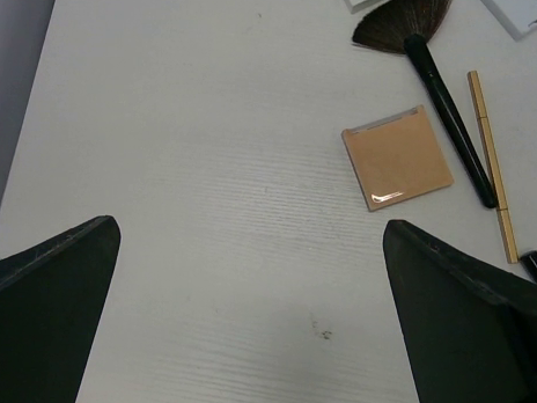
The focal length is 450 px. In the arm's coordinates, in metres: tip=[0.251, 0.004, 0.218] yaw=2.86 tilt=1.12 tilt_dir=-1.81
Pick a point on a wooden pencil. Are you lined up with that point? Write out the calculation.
Wooden pencil: at (492, 162)
Going straight down, the gripper lands at: (281, 259)
Offset right in the image ~ 0.161 m
Offset up in the image ~ 0.072 m
Image right, in the arm's axes = (cos(yaw), sin(yaw)) = (cos(2.86), sin(2.86)) = (-0.961, 0.278)
Image up, in the arm's axes = (-sin(yaw), cos(yaw)) = (-0.278, -0.961)
Move = offset right * image right + offset up * image up = 0.161 * (-0.961, 0.278) + 0.072 * (-0.278, -0.961) = (-0.175, -0.024) m
Goal = tip + move = (0.251, 0.004) + (-0.175, -0.024) = (0.076, -0.020) m
Length of the move = sqrt((-0.175)**2 + (-0.024)**2) = 0.177 m
Lined up (within 0.02 m)? 0.177 >= 0.02, so no
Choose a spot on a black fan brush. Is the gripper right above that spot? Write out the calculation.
Black fan brush: at (423, 64)
Going straight down, the gripper lands at: (281, 259)
Offset right in the image ~ 0.113 m
Offset up in the image ~ 0.151 m
Image right, in the arm's axes = (cos(yaw), sin(yaw)) = (cos(2.86), sin(2.86)) = (-0.961, 0.278)
Image up, in the arm's axes = (-sin(yaw), cos(yaw)) = (-0.278, -0.961)
Move = offset right * image right + offset up * image up = 0.113 * (-0.961, 0.278) + 0.151 * (-0.278, -0.961) = (-0.151, -0.114) m
Goal = tip + move = (0.251, 0.004) + (-0.151, -0.114) = (0.100, -0.110) m
Length of the move = sqrt((-0.151)**2 + (-0.114)**2) = 0.189 m
Lined up (within 0.02 m)? 0.189 >= 0.02, so no
